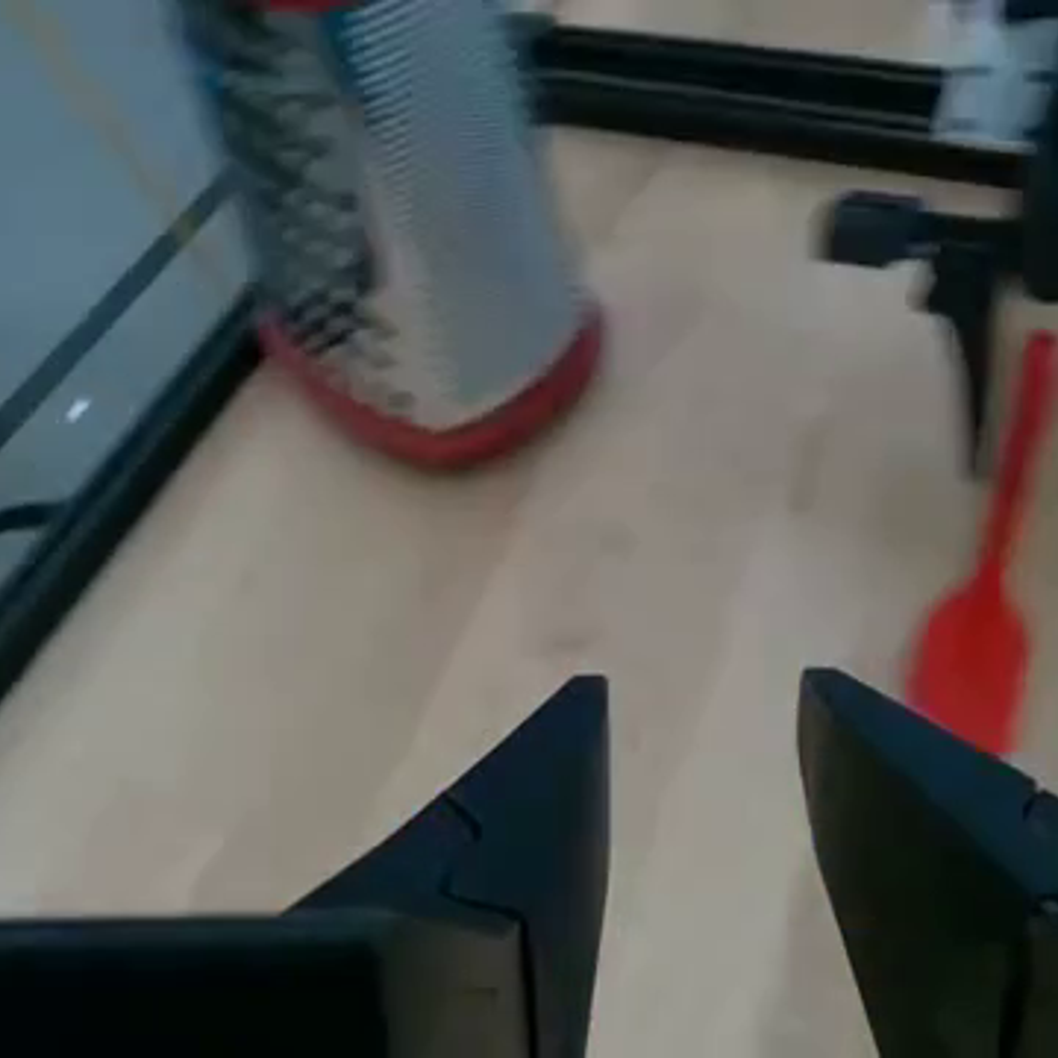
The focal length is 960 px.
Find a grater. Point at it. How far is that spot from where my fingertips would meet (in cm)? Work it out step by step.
Where the fingertips would meet: pixel (695, 704), depth ≈ 11.0 cm
Grater: pixel (395, 239), depth ≈ 32.4 cm
Ahead = object depth − fingertip depth = 32.4 − 11.0 = 21.4 cm
Right of the fingertips ≈ -8.2 cm
Down from the fingertips ≈ -12.1 cm
Straight-line distance = √(ahead² + right² + down²) = √(21.4² + (-8.2)² + (-12.1)²) = 25.9 cm
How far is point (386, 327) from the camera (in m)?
0.352
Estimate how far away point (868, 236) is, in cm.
32.7
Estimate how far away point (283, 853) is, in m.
0.323
